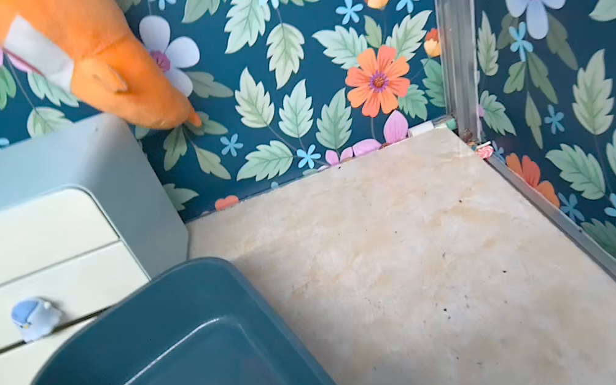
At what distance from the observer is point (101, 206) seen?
12.66 inches

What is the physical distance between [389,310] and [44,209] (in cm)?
27.5

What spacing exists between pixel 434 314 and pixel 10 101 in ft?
1.562

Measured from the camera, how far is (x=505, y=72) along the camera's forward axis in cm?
45.7

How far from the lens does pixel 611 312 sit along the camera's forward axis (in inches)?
11.40

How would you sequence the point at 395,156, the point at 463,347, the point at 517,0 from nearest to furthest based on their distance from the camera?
the point at 463,347 → the point at 517,0 → the point at 395,156

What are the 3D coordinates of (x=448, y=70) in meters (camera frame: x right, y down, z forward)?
(0.183, -0.146, 0.523)

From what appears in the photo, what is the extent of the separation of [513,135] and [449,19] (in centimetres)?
14.9

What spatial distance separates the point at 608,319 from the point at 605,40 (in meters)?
0.197

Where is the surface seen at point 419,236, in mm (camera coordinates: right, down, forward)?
(111, 39, 401)

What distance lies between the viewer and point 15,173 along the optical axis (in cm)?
35.0

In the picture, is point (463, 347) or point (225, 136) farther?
point (225, 136)

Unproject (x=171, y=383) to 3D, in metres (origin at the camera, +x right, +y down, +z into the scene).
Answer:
(-0.112, 0.148, 0.352)

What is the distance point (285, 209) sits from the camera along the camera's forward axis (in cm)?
49.8

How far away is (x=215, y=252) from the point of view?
0.475 metres

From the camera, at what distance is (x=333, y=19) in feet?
1.572

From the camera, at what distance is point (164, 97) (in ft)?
1.374

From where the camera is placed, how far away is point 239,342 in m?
0.363

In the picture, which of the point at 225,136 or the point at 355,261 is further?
the point at 225,136

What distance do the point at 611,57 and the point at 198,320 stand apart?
401 millimetres

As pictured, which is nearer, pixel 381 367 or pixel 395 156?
pixel 381 367

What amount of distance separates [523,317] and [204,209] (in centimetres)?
40.1

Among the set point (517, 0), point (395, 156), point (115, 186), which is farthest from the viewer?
point (395, 156)
